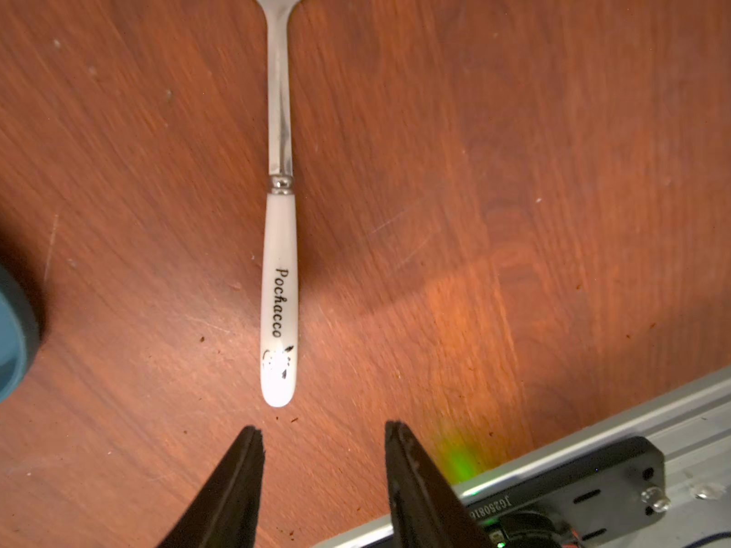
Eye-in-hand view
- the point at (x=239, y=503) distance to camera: 6.5 centimetres
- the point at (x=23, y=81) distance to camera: 7.5 centimetres
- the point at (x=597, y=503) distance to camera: 19.4 centimetres
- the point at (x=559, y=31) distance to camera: 10.5 centimetres
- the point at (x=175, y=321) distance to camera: 11.0 centimetres
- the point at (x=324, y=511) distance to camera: 16.7 centimetres
